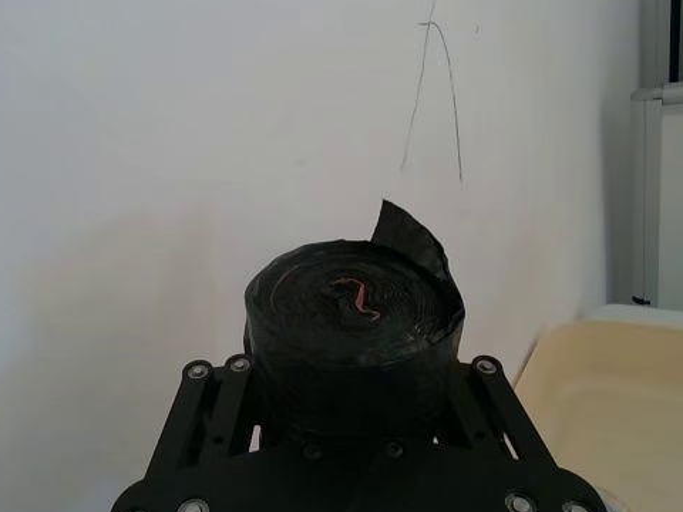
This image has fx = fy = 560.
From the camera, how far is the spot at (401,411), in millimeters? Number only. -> 133
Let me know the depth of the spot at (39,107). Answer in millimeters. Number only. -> 167
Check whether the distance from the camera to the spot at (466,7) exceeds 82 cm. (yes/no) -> no
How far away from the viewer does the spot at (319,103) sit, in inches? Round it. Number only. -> 11
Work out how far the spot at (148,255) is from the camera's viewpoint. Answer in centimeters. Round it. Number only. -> 20
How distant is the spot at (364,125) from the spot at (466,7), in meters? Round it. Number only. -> 0.16
